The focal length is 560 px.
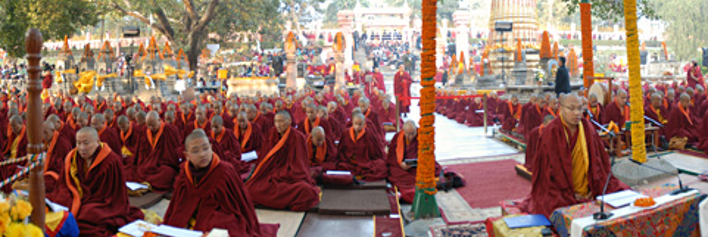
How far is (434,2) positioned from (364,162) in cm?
313

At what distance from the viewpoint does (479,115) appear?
60.8ft

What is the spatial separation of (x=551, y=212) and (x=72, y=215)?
416cm

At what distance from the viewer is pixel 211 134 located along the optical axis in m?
9.47

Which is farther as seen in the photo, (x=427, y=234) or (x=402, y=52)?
(x=402, y=52)

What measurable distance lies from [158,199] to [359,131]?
3.13 meters

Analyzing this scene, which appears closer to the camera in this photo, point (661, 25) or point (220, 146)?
point (220, 146)

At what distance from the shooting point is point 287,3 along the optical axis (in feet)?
135

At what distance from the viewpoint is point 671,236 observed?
4.39m

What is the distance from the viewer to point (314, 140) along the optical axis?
8.63m

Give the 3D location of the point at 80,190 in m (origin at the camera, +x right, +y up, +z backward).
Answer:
(-2.52, -0.66, -5.12)

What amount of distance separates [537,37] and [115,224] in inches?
1009

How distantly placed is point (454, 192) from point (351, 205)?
2.19 metres

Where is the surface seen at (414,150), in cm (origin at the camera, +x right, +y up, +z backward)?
(90, -48, -839)

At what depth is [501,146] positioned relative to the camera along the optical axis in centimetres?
1320

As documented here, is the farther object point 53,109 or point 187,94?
point 187,94

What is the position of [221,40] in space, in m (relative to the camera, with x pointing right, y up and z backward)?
(-6.28, 3.70, -26.59)

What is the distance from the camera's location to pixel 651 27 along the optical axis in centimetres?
5577

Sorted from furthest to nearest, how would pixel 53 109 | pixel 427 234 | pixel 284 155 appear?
pixel 53 109 → pixel 284 155 → pixel 427 234

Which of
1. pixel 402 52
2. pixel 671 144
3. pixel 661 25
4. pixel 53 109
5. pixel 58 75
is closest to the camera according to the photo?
pixel 671 144

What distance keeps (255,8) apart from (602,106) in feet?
49.9

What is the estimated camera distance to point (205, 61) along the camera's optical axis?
29122mm

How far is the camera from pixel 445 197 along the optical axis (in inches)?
310
